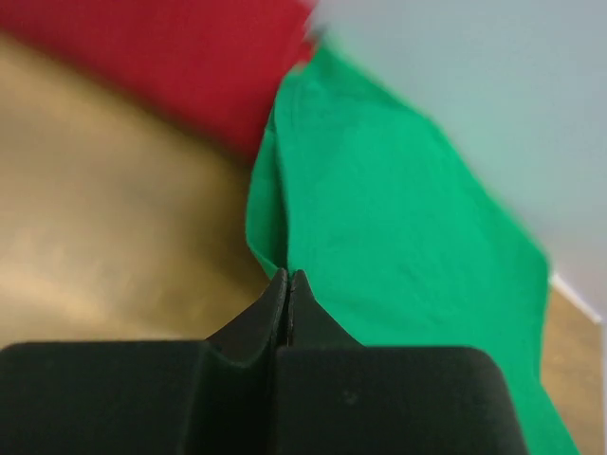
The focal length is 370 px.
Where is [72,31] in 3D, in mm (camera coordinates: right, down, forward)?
(-170, -146, 267)

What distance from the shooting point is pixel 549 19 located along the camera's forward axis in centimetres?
35.4

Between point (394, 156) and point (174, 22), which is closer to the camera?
point (174, 22)

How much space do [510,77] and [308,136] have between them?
0.243m

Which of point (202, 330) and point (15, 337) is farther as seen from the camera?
point (202, 330)

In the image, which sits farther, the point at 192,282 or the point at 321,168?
the point at 321,168

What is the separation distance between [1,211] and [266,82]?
23.3 cm

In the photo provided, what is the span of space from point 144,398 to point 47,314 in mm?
281

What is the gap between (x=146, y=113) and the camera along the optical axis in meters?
0.317

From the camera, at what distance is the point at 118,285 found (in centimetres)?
28.2

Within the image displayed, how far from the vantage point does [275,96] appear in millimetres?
350

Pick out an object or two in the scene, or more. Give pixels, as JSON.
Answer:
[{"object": "green cloth", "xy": [398, 237]}]

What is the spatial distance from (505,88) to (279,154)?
0.287 m

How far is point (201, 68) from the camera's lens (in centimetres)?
31.0

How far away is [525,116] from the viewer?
45.0 centimetres

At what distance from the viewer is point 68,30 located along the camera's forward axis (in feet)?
0.873

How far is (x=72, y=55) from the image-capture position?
0.276 metres

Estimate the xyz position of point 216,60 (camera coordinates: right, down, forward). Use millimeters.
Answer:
(-78, -150, 321)
